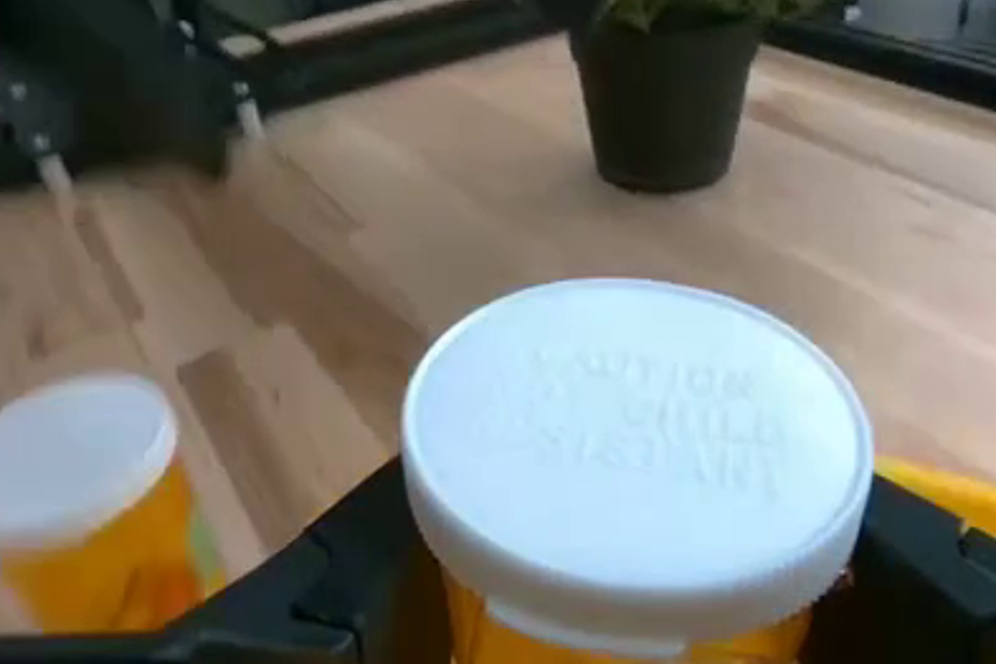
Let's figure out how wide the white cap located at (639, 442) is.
40 mm
